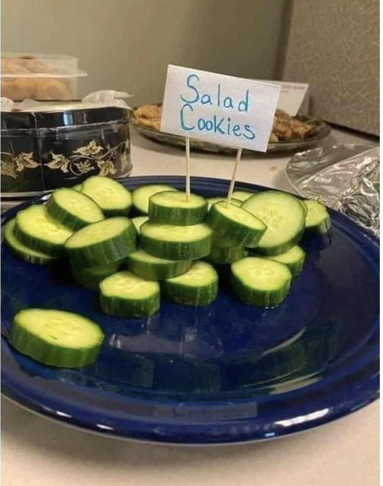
> If you measured the stack of cucumber slices at pixel (155, 254) with a tape, what would you get along its longest side?
My estimate is 0.193 m.
> What is the distance between the camera and the cucumber slice at pixel (56, 338)?
Around 0.504 m.
> Tell me how wide the toothpick at pixel (187, 168) is.
I'd say 0.002 m.
> Can you tell me whether the crumpled aluminum foil at pixel (341, 180) or the toothpick at pixel (187, 168) is closer to the camera?
The toothpick is closer to the camera.
> I need the length of the cucumber slice at pixel (56, 338).
Around 0.048 m long.
